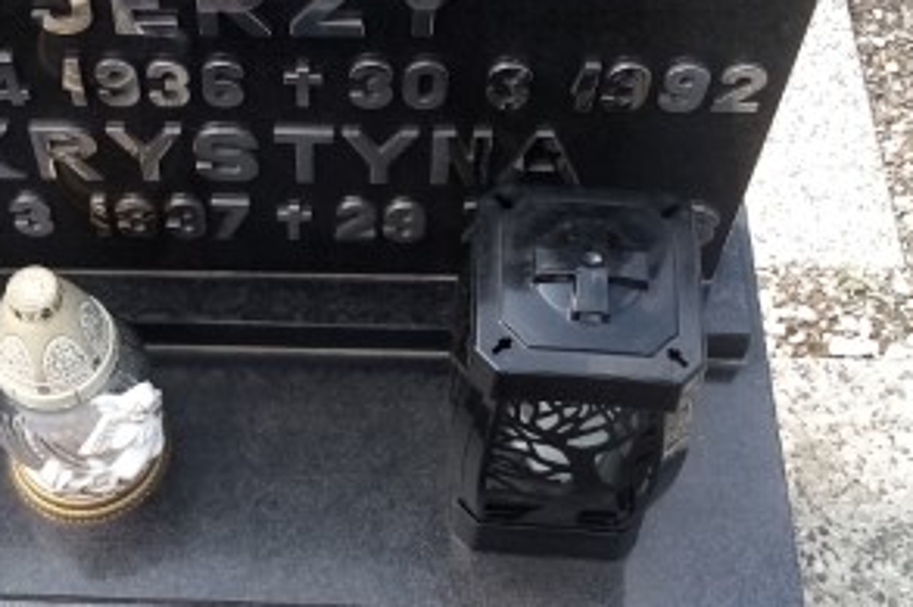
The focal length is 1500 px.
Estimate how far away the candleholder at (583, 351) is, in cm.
85.2
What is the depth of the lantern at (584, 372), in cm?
85.2
